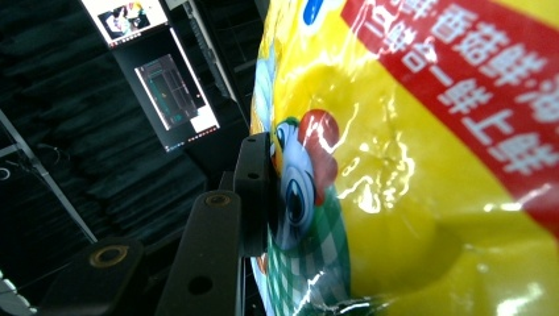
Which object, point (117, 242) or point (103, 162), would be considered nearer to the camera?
point (117, 242)

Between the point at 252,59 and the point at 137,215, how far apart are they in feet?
4.94

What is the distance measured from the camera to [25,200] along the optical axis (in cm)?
202.4

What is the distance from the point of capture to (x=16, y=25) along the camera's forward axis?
1835 mm

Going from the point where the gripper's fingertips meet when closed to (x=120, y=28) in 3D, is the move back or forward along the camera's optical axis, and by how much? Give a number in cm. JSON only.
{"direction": "forward", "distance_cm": 146.3}

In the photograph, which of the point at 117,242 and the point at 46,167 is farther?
the point at 46,167

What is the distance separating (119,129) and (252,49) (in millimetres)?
1123

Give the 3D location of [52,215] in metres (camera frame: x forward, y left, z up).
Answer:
(2.085, 1.666, -0.421)

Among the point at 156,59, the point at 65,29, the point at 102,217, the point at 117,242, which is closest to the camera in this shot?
the point at 117,242

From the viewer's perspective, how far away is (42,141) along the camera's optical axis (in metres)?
2.00

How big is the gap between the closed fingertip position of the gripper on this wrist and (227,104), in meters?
1.77

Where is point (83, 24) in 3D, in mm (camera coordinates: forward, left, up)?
(1882, 1294, 888)

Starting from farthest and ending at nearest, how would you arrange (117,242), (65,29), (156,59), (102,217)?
(102,217)
(65,29)
(156,59)
(117,242)

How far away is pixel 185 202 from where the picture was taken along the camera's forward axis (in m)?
2.28

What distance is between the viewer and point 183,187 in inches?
88.66

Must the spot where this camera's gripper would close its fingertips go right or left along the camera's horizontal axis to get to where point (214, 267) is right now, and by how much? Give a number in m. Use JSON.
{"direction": "left", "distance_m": 0.023}

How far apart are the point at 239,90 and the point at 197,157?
771 millimetres

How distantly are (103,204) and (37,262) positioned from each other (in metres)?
0.65

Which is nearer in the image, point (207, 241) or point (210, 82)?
point (207, 241)

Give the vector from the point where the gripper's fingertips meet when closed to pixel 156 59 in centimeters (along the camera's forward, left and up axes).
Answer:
(154.5, 72.3, 57.3)

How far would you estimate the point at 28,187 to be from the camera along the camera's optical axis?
2.01m

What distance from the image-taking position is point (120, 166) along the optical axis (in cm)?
213.1

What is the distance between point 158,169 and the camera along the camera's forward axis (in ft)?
7.18

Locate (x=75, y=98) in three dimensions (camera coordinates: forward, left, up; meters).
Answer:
(1.970, 1.409, 0.417)

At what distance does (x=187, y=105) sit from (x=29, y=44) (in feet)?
3.85

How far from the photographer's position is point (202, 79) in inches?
71.28

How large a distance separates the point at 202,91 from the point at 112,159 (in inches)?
37.61
